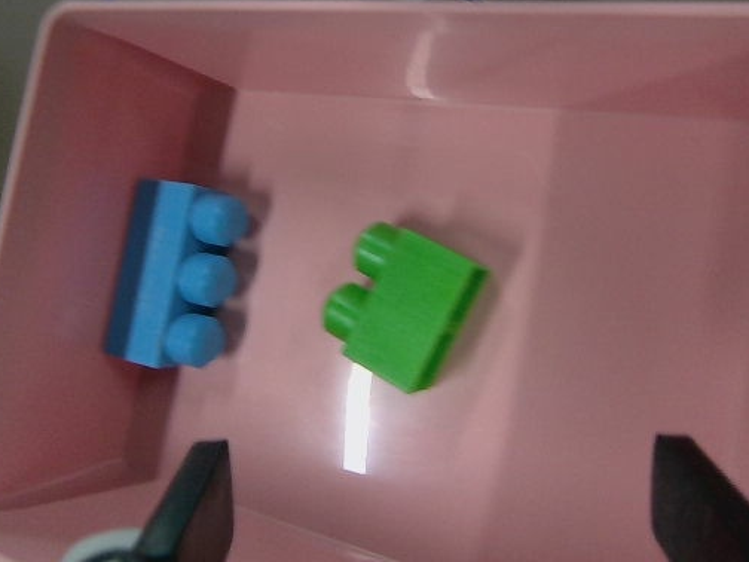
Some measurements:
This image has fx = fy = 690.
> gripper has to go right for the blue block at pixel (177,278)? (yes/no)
No.
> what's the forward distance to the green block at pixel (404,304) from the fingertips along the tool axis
14.3 centimeters.
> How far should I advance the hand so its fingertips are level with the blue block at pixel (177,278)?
19.5 centimeters.
